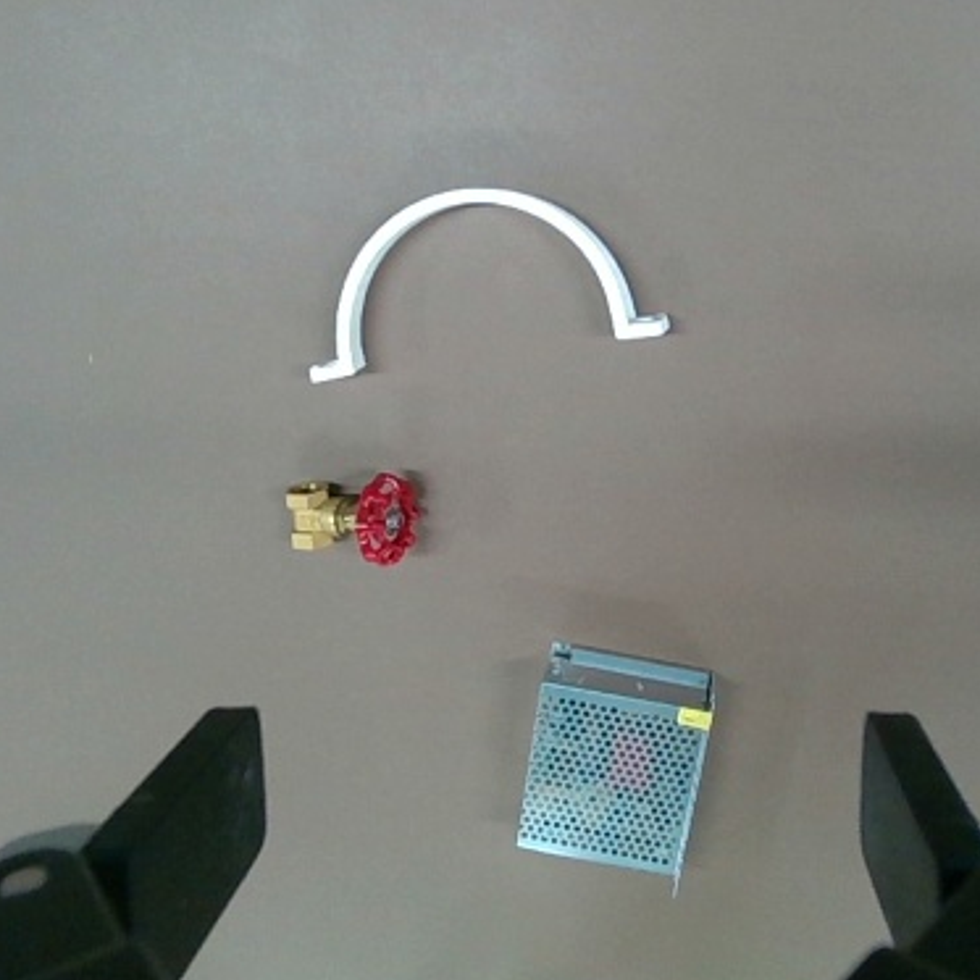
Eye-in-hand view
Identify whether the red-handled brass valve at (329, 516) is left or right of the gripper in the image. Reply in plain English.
Confirmed: left.

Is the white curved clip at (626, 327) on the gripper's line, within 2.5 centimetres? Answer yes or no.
No.

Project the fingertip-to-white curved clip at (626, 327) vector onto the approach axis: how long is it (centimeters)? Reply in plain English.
The white curved clip at (626, 327): 38.7 centimetres.

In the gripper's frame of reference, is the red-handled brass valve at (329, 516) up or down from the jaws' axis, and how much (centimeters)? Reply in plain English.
Go 5.0 centimetres down.

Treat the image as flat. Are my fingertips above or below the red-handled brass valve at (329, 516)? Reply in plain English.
In the image, the fingertips are below the red-handled brass valve at (329, 516).

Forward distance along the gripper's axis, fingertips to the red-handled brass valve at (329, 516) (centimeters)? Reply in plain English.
Roughly 41.3 centimetres ahead of the tips.

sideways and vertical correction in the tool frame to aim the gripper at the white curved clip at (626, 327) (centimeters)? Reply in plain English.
Move 1.0 centimetres right and 5.9 centimetres up.

